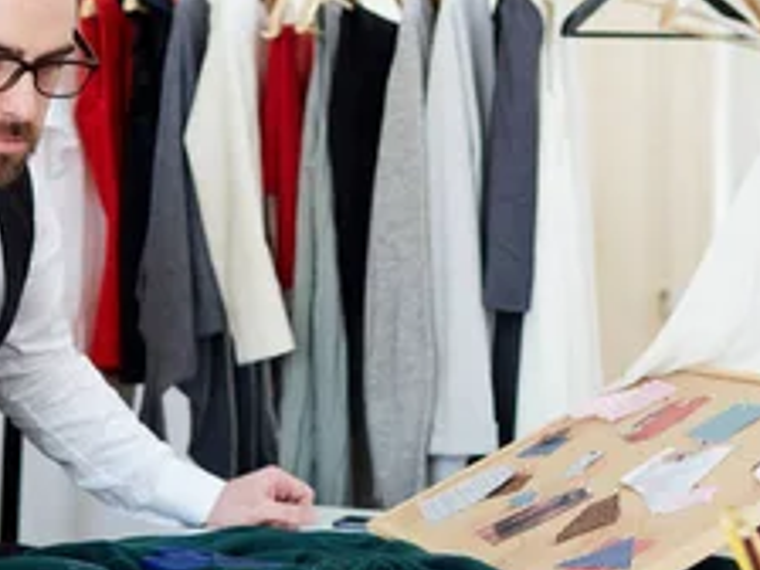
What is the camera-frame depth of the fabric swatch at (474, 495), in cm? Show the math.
Edges: (421, 513), (516, 468)
True size across the view ≈ 10.7 cm
Size in pixels = √((516 − 421)² + (513 − 468)²) = 105 px
Focal length ≈ 1810 px
Depth = focal length × true size / size in pixels = 1810 × 10.7 / 105 = 184.4 cm
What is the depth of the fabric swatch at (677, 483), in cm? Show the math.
Edges: (623, 478), (719, 466)
True size across the view ≈ 8.6 cm
Size in pixels = √((719 − 623)² + (478 − 466)²) = 97 px
Depth = focal length × true size / size in pixels = 1810 × 8.6 / 97 = 160.5 cm
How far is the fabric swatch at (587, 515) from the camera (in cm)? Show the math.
Edges: (557, 534), (620, 509)
True size across the view ≈ 6.1 cm
Size in pixels = √((620 − 557)² + (534 − 509)²) = 68 px
Depth = focal length × true size / size in pixels = 1810 × 6.1 / 68 = 162.4 cm
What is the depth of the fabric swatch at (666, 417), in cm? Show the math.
Edges: (624, 440), (704, 396)
True size across the view ≈ 9.1 cm
Size in pixels = √((704 − 624)² + (440 − 396)²) = 91 px
Depth = focal length × true size / size in pixels = 1810 × 9.1 / 91 = 181.0 cm
